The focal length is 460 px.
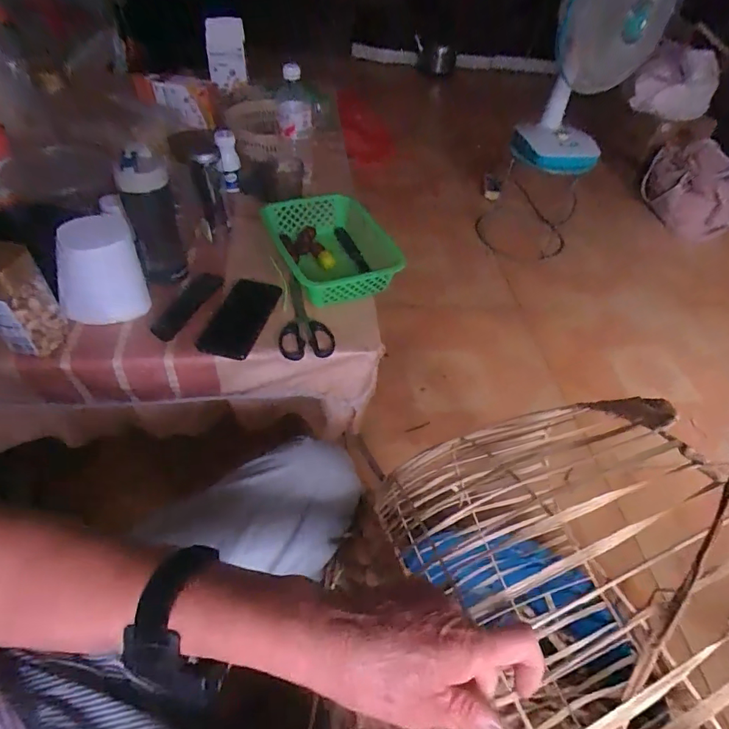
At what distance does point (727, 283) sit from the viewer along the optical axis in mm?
1597

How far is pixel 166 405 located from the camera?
0.720 meters

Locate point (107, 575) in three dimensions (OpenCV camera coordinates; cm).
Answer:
(-16.4, 13.5, 29.4)

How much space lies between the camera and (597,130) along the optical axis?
1.496 metres

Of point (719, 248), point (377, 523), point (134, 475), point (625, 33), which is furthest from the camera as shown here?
point (719, 248)

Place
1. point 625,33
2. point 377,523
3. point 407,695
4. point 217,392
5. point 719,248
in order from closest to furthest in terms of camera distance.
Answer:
point 407,695
point 377,523
point 217,392
point 625,33
point 719,248

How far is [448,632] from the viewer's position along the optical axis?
0.950ft

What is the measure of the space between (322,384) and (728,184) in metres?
1.881

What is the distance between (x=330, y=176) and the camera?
51.42 inches

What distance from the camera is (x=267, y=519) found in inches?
17.62

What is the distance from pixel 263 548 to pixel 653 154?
2134mm

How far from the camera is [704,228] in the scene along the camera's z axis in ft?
5.729

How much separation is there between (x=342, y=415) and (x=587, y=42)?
48.39 inches

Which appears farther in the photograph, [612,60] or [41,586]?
[612,60]

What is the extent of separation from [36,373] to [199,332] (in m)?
0.217

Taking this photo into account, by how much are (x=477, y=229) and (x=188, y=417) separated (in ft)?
4.626

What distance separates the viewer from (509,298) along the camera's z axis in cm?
148.6

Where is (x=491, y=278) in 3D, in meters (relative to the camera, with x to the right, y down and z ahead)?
(0.434, -0.294, 1.566)

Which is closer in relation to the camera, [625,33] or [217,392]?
[217,392]

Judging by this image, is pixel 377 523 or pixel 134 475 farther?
pixel 134 475

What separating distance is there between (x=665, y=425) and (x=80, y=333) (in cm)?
72.4

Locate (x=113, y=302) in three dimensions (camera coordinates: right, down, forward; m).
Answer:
(-0.357, -0.088, 0.652)

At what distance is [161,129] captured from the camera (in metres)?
1.085
